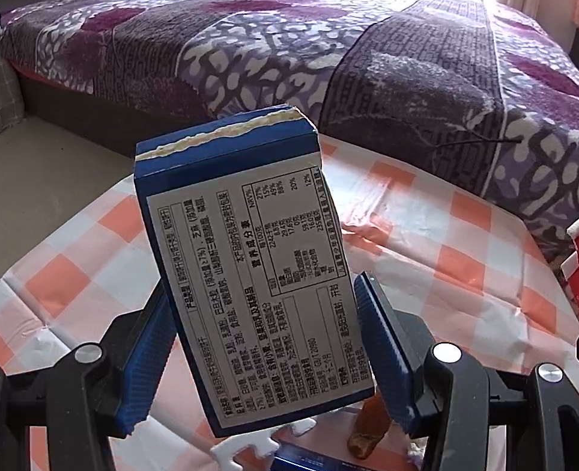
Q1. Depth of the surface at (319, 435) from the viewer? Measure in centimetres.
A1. 24.7 centimeters

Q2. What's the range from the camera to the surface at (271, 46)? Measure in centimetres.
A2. 55.4 centimeters

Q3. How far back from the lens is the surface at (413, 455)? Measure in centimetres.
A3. 23.2 centimeters

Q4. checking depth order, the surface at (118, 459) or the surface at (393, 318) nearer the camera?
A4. The surface at (393, 318)

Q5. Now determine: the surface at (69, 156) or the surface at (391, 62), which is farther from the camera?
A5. The surface at (69, 156)

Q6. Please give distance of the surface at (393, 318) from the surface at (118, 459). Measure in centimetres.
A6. 24.1 centimeters

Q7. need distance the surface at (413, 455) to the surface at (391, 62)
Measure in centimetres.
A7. 51.3 centimeters

